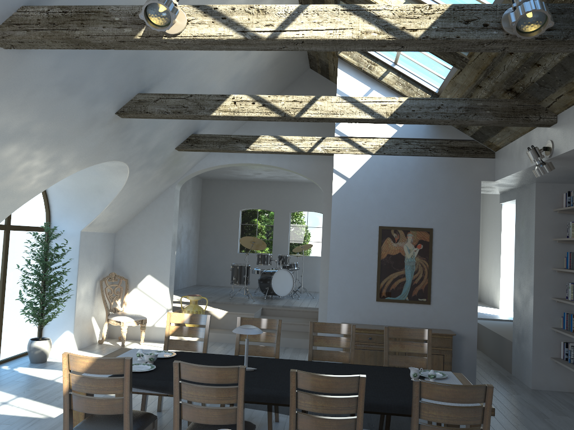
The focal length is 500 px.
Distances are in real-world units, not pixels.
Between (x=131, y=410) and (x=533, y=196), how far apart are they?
19.3 ft

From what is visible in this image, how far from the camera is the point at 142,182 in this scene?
760 centimetres

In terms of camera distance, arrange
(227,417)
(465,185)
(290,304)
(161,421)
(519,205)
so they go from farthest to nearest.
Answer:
(290,304), (519,205), (465,185), (161,421), (227,417)

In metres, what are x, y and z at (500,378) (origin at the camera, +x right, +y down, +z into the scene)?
(3.05, 2.34, 7.09)

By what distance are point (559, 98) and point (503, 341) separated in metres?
4.54

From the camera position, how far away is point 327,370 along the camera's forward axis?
13.6 feet

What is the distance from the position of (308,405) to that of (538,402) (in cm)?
430

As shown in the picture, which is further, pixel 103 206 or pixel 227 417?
pixel 103 206

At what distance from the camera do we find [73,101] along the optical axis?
470cm

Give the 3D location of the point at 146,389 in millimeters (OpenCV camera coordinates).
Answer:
(-1015, 1258, 3580)

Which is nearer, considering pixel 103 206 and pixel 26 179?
pixel 26 179

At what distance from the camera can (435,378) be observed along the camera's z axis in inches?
158

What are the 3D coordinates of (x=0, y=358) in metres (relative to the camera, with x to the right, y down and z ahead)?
(-3.81, 1.92, 6.62)

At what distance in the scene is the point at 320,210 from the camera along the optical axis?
44.3 ft

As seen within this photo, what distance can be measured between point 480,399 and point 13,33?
385cm

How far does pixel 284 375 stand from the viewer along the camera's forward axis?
12.9 ft

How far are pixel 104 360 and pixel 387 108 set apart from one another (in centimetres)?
353

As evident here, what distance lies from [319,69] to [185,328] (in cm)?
499

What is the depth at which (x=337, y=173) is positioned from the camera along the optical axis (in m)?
7.06

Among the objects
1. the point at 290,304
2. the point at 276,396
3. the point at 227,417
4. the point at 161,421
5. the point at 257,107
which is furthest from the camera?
the point at 290,304

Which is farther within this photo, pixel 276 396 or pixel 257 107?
pixel 257 107

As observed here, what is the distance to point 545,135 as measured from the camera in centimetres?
517

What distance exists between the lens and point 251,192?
45.0 feet
